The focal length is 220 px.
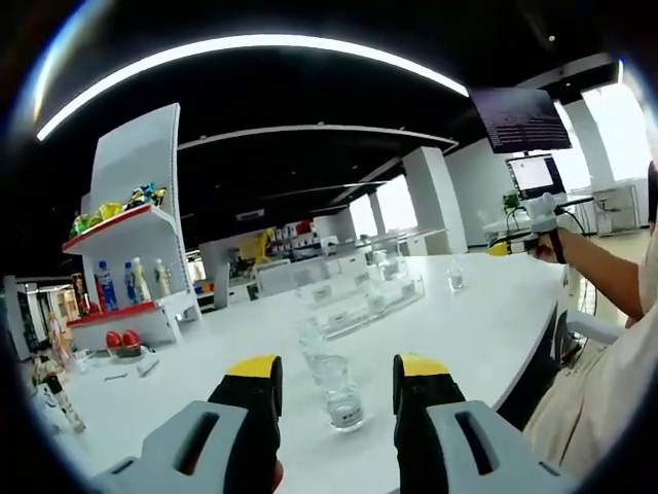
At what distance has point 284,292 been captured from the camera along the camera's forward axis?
49.85 inches

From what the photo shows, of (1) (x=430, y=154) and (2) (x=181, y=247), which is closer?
(2) (x=181, y=247)

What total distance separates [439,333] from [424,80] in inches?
134.08

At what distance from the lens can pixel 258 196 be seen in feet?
16.089

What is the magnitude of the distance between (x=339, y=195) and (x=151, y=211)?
5464 millimetres

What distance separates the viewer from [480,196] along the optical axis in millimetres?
4272

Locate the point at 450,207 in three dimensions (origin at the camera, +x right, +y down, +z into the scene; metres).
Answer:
(2.494, -0.939, 4.192)

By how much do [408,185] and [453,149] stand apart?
67.73 inches

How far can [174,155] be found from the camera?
2.908 ft

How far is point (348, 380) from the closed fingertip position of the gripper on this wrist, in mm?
114

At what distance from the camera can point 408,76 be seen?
7.088ft

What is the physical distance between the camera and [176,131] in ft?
2.910

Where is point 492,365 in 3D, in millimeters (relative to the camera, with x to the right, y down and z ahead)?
(212, 155, 205)

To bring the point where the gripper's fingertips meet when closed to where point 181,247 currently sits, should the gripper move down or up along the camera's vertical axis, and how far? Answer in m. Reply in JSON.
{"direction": "up", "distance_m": 0.067}

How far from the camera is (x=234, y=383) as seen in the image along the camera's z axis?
7.3 cm

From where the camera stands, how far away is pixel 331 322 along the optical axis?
473 millimetres

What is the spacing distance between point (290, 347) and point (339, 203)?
224.29 inches

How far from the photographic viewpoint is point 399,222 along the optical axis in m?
5.409

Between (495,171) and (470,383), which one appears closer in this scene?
(470,383)

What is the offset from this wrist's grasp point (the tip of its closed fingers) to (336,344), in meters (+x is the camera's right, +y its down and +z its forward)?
(0.004, 0.148, 0.309)

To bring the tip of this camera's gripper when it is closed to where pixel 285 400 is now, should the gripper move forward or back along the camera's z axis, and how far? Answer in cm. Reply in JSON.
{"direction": "forward", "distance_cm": 13.7}

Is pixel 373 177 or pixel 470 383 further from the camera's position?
pixel 373 177

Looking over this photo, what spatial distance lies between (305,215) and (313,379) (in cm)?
570.6

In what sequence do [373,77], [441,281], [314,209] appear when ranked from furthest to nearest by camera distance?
[314,209]
[373,77]
[441,281]

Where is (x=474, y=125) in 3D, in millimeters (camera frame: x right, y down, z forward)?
(3012, -2727, 3426)

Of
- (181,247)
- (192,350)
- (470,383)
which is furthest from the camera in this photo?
(181,247)

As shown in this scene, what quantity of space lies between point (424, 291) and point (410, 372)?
573 mm
